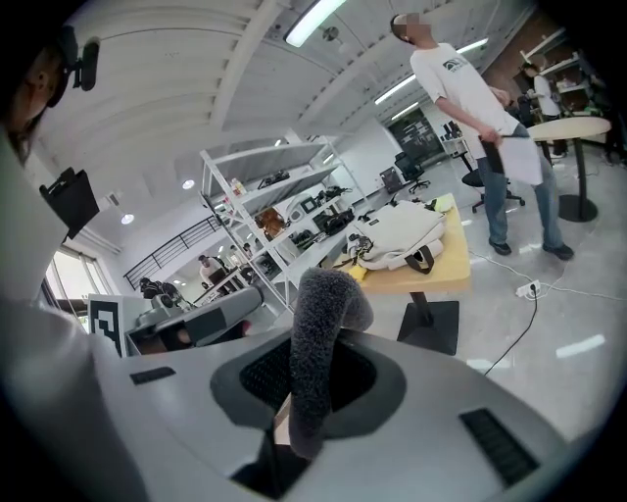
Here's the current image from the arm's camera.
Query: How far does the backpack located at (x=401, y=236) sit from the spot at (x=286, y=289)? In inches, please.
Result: 47.1 in.
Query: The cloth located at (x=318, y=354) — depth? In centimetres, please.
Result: 7.3 cm.
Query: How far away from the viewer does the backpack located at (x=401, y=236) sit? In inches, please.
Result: 16.9 in.
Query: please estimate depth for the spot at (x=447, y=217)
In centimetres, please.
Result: 45.3 cm.
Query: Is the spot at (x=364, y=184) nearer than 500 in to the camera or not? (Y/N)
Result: Y.
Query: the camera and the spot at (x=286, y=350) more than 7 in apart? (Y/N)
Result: N.
